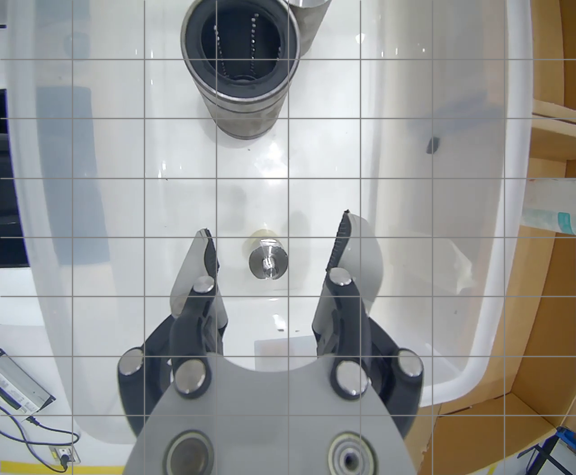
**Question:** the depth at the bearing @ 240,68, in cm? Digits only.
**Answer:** 13.3

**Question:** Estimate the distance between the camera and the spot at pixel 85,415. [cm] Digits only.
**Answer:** 8.3

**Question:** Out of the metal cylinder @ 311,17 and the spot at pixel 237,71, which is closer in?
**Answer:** metal cylinder @ 311,17

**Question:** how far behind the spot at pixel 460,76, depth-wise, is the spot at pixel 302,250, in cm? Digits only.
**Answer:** 8.4

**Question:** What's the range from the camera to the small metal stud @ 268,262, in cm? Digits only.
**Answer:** 13.1

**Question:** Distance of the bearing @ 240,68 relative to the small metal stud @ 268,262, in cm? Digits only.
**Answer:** 12.3

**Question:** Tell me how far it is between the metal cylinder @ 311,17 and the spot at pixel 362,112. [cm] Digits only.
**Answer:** 7.6

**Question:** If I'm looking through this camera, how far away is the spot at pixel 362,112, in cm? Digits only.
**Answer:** 16.8

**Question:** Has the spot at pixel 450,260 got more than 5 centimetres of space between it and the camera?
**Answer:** yep

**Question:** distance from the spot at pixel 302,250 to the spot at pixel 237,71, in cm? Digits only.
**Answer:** 13.8

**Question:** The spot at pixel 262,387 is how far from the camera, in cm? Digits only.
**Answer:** 5.5

